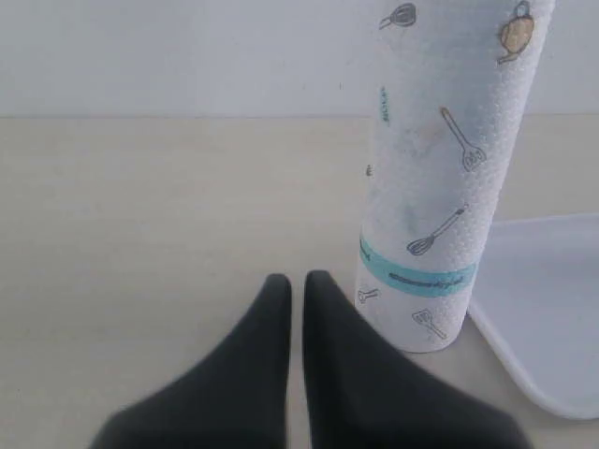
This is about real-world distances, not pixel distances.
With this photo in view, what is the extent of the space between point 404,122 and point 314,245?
0.20 metres

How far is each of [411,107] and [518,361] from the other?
200 mm

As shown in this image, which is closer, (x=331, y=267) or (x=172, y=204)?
(x=331, y=267)

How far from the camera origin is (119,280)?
0.38 m

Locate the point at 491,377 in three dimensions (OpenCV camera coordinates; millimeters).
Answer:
(131, 117, 313)

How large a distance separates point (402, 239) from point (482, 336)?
0.12m

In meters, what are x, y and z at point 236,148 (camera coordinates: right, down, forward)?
(-0.079, -0.071, 0.590)

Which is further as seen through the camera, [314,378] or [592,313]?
[592,313]

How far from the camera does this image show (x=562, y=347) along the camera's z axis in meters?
0.33

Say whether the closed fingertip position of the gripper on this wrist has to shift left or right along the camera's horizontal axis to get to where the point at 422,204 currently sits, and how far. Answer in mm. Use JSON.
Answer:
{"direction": "right", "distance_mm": 69}

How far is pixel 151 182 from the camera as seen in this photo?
0.51m

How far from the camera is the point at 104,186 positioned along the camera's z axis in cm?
50.3

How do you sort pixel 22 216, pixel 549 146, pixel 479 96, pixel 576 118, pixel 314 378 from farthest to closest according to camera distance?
pixel 576 118 → pixel 549 146 → pixel 22 216 → pixel 479 96 → pixel 314 378

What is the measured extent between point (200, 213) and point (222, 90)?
9.69 inches

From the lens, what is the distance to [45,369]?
0.31 m

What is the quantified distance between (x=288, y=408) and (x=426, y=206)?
6.04 inches

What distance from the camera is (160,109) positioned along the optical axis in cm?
65.1

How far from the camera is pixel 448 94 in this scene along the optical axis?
223mm

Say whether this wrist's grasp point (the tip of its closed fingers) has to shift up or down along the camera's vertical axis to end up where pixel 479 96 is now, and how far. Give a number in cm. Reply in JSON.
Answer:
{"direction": "up", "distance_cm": 8.3}

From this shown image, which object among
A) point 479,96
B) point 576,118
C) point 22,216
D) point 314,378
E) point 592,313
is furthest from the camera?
point 576,118

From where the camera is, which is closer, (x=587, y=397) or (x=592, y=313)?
(x=587, y=397)

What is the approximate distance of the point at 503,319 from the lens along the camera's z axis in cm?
35.2

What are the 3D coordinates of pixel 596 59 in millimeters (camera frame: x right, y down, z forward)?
(430, -208, 670)

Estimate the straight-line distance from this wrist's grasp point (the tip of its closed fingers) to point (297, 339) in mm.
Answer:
229

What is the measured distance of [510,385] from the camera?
12.13 inches

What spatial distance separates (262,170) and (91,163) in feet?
0.66

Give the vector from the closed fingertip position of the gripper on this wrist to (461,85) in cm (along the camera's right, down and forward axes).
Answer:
(7.6, -8.8, 9.9)
